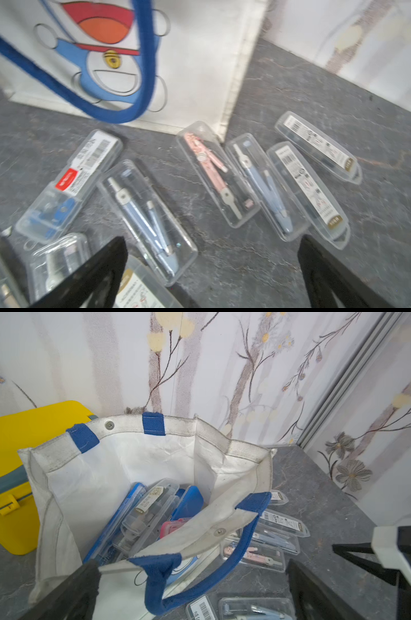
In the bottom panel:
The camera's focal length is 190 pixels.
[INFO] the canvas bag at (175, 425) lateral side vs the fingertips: Left
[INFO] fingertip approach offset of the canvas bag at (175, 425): 23.7 centimetres
